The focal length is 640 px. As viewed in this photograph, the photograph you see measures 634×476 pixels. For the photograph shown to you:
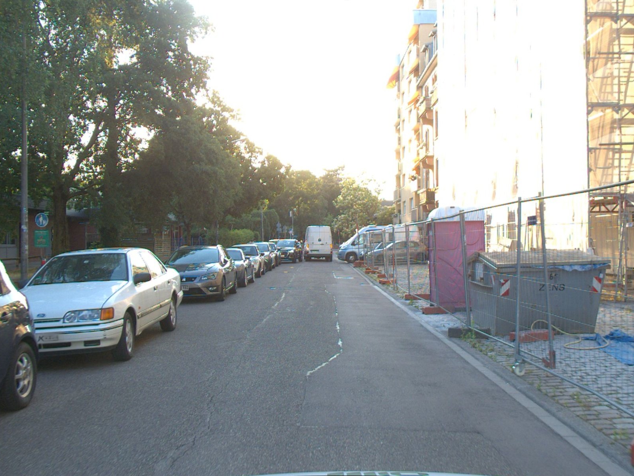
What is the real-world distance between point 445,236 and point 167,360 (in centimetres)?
782

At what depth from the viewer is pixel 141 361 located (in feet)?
27.4

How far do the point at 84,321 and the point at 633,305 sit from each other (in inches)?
446

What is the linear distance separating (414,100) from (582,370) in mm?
52293

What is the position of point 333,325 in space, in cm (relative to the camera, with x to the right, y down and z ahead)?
(31, 154, 1187)

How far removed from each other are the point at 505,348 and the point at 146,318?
16.9 feet

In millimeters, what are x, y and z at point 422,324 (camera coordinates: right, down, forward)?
(2017, 1578, 12190)

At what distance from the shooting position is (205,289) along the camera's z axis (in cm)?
1634

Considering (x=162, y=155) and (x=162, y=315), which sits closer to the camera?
(x=162, y=315)

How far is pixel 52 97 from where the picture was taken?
15.9m

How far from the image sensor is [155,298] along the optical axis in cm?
982

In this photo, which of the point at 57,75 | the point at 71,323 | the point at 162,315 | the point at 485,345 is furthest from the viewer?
the point at 57,75

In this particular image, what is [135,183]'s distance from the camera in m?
27.9

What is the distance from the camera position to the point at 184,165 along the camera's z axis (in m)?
27.6

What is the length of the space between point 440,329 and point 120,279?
5.63 meters

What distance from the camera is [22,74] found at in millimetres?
12827

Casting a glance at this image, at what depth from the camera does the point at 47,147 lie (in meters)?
24.9

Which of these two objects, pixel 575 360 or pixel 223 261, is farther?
pixel 223 261

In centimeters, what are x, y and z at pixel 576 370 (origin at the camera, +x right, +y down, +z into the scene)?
(307, 149, 745)

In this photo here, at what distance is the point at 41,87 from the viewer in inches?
525

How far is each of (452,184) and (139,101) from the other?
1799cm

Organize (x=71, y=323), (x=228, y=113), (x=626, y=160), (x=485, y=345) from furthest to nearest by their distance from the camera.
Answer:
(x=228, y=113) > (x=626, y=160) > (x=485, y=345) > (x=71, y=323)

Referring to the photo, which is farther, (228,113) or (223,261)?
(228,113)
